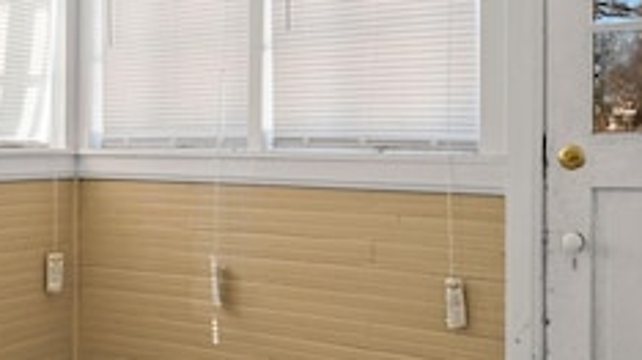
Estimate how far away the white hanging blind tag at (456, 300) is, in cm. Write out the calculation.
Edge pixels: (455, 276), (457, 331)
Real span ~ 17.5 cm
Span in the image = sqrt((457 - 455)**2 + (331 - 276)**2) = 55 px
Focal length ~ 820 px
Depth = focal length * real span / span in the image = 820 * 17.5 / 55 = 260.9 cm
